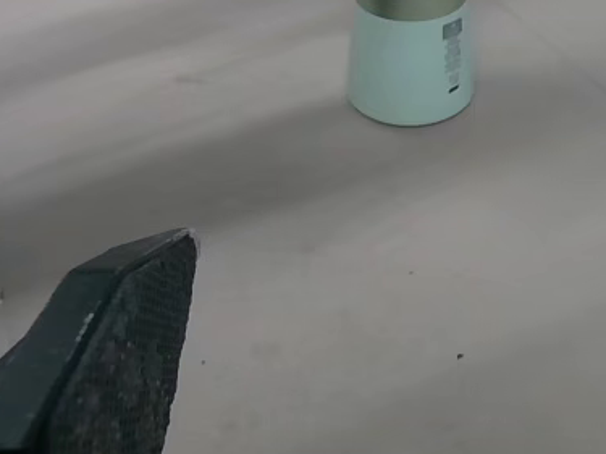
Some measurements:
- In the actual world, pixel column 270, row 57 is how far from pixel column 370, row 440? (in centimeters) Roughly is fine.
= 27
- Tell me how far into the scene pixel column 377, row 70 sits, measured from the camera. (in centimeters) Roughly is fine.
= 35
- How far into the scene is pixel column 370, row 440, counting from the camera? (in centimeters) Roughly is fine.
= 25
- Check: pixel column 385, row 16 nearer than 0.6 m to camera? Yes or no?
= yes
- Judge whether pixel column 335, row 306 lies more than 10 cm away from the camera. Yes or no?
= yes
